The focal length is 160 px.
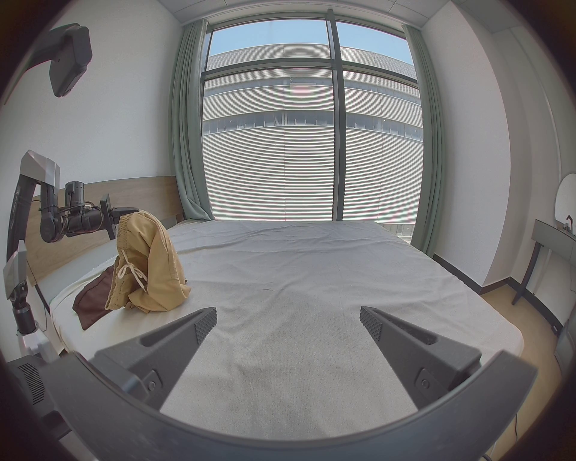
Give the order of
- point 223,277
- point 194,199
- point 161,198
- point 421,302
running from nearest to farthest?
1. point 421,302
2. point 223,277
3. point 161,198
4. point 194,199

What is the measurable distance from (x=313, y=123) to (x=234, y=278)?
1497mm

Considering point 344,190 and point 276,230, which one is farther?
point 344,190

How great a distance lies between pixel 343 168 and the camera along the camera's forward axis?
132.7cm

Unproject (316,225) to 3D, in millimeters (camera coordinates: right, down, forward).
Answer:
(238, -42, 1282)

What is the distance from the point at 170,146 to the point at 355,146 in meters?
1.83

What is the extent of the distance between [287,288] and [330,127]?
4.964ft

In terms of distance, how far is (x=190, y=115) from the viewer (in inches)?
43.92

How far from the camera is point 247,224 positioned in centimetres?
131.8

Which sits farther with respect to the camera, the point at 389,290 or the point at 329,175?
the point at 329,175

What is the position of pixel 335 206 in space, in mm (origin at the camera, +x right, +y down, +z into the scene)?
(467, -232, 1464)

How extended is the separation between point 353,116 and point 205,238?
1.64 meters

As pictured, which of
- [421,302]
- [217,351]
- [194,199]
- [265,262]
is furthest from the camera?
[194,199]

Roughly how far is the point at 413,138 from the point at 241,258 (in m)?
1.94

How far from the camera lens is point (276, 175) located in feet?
4.78

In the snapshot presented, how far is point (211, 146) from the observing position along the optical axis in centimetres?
134.6

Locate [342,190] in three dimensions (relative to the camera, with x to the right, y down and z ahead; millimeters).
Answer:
(509, -376, 1387)

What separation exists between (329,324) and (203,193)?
4.983 feet

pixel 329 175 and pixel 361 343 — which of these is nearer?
pixel 361 343

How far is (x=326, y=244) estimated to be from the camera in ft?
2.95

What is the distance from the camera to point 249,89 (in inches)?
47.31

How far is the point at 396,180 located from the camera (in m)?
1.33

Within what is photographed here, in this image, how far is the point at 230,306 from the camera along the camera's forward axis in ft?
1.45
